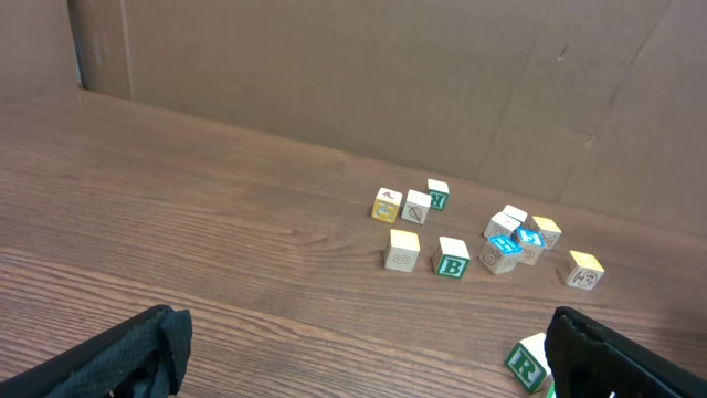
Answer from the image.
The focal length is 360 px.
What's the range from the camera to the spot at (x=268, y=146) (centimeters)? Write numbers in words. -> Fifty-nine centimetres.
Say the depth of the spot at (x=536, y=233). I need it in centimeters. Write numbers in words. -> Forty-six centimetres.
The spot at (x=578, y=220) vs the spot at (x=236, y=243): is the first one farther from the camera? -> Yes.
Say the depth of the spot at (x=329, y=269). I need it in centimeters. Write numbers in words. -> Thirty-seven centimetres.
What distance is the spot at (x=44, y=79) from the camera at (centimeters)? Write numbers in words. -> Sixty-two centimetres.
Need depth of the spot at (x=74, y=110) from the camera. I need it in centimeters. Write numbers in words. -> Fifty-five centimetres.
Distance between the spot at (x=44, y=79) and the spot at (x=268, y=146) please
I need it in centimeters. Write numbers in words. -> Forty-two centimetres.
